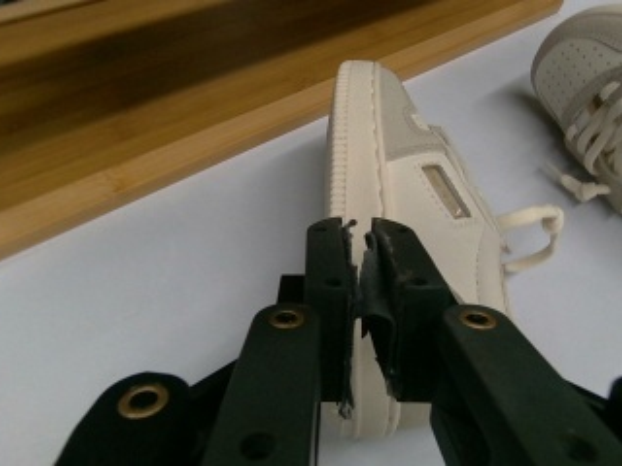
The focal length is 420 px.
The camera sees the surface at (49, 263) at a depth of 20.1 cm.
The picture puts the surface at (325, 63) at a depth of 29.5 cm.
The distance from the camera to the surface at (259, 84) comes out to 27.8 cm.
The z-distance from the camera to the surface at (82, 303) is 18.9 cm.
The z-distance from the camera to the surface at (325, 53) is 30.3 cm.
